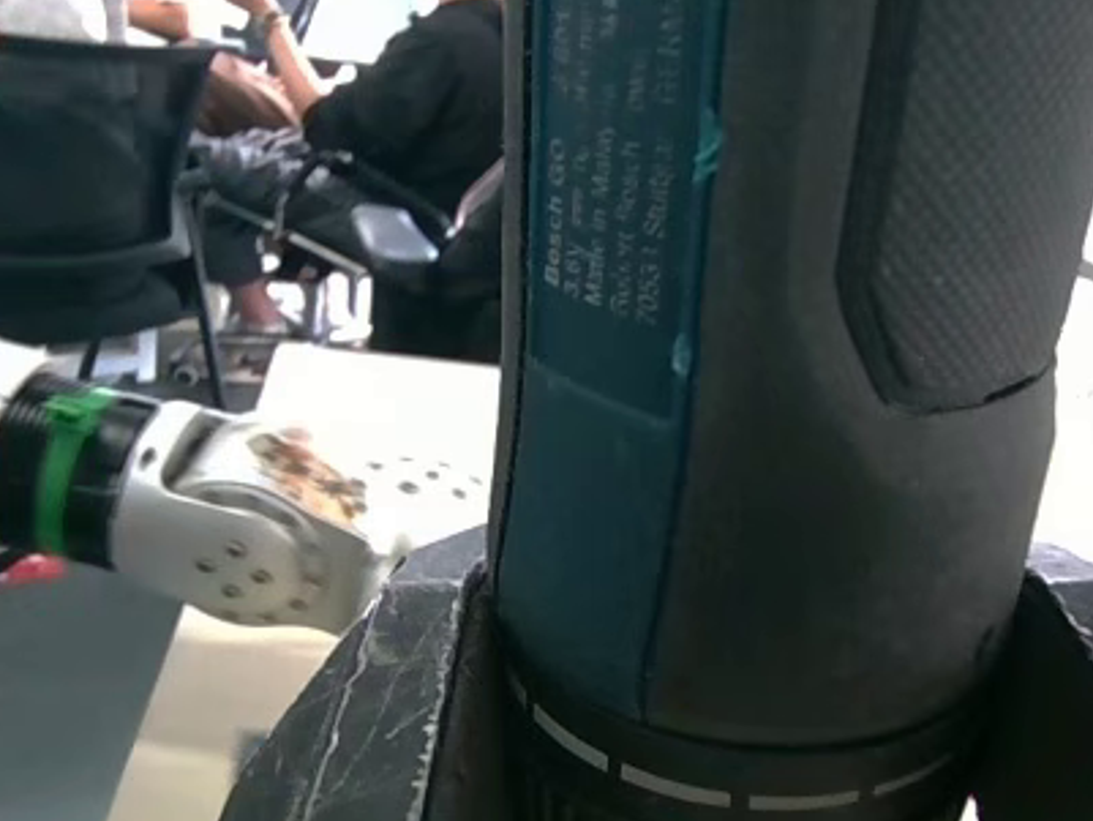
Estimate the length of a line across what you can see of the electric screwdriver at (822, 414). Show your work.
Actual size ≈ 3.4 cm
Edges: (506, 406), (1051, 421)
Size in the image = sqrt((1051 - 506)^2 + (421 - 406)^2) = 545 px
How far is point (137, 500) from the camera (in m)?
0.312
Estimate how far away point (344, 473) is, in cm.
33.8
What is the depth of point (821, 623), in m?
0.065
